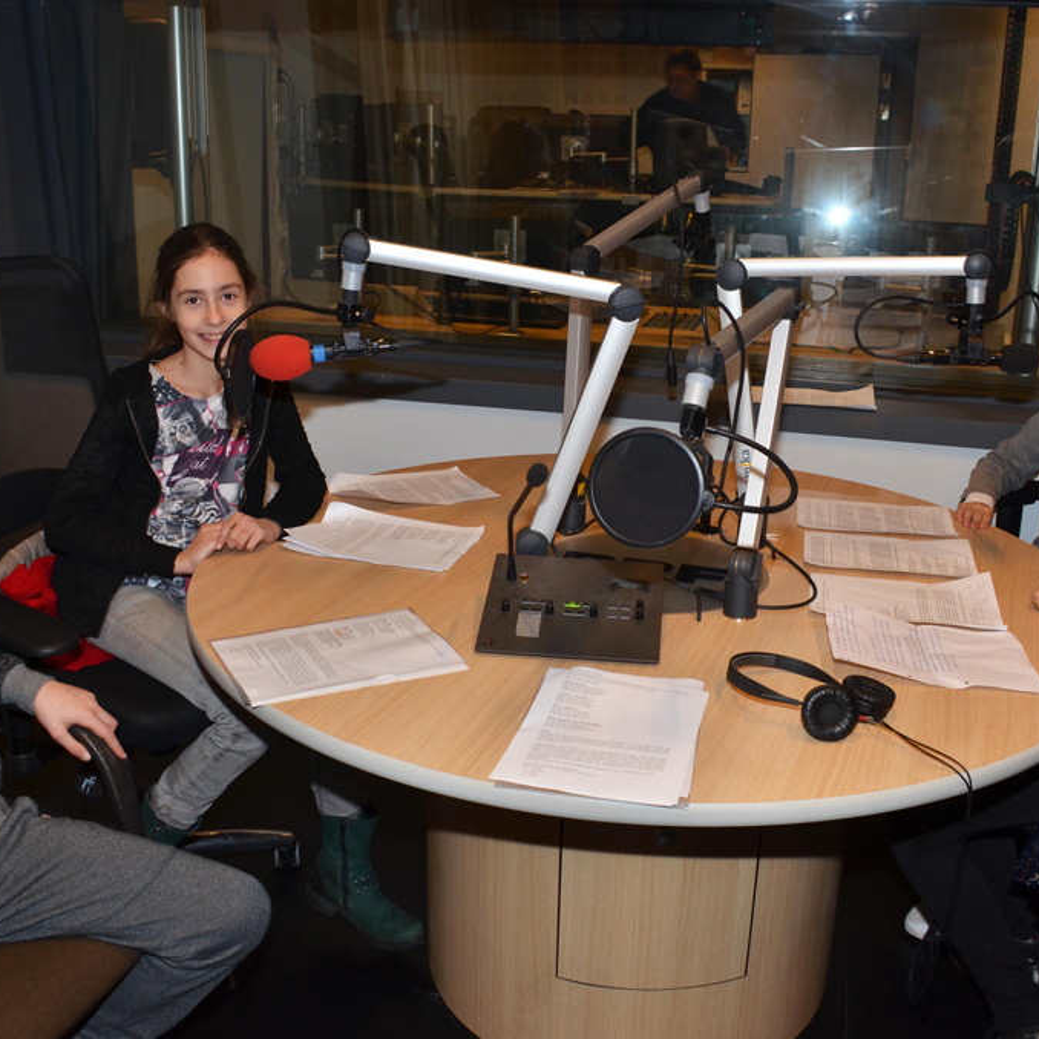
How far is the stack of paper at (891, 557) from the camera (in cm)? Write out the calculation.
Endpoints: (804, 550), (973, 559)
Physical span ≈ 27.6 cm
Span in the image = √((973 - 804)² + (559 - 550)²) = 169 px
Focal length ≈ 1130 px
Distance = focal length · physical span / span in the image = 1130 · 27.6 / 169 = 184.5 cm
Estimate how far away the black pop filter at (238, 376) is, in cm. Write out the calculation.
Endpoints: (241, 329), (237, 436)
Physical span ≈ 13.5 cm
Span in the image = √((241 - 237)² + (436 - 329)²) = 107 px
Distance = focal length · physical span / span in the image = 1130 · 13.5 / 107 = 142.6 cm
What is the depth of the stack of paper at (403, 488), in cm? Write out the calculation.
Endpoints: (329, 491), (482, 485)
Physical span ≈ 28.3 cm
Span in the image = √((482 - 329)² + (491 - 485)²) = 153 px
Distance = focal length · physical span / span in the image = 1130 · 28.3 / 153 = 209.0 cm
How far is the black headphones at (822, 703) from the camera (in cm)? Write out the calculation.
Endpoints: (727, 671), (887, 713)
Physical span ≈ 18.3 cm
Span in the image = √((887 - 727)² + (713 - 671)²) = 165 px
Distance = focal length · physical span / span in the image = 1130 · 18.3 / 165 = 125.3 cm
